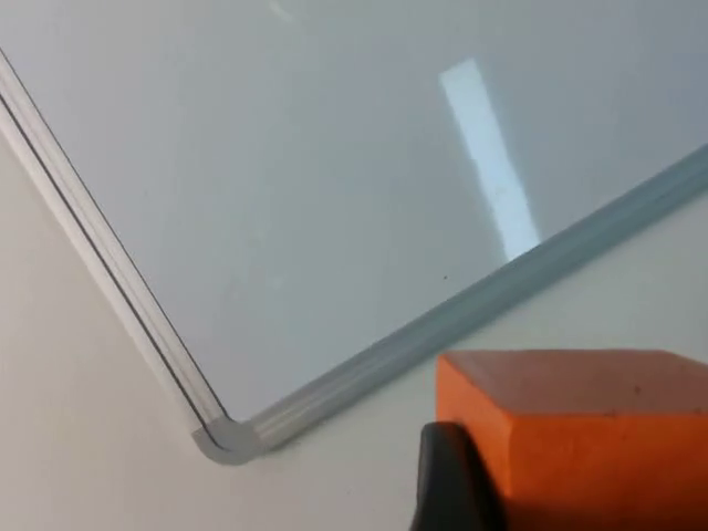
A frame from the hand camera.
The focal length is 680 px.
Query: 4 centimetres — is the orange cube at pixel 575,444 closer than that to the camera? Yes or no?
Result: no
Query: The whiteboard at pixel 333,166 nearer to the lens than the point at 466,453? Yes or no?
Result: no
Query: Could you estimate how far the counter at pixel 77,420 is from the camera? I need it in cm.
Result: 29.6 centimetres
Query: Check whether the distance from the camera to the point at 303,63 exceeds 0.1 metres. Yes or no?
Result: yes
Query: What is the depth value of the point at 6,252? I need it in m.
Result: 0.293 metres
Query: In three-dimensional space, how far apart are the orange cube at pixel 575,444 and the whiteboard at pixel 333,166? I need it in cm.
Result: 23.5 centimetres
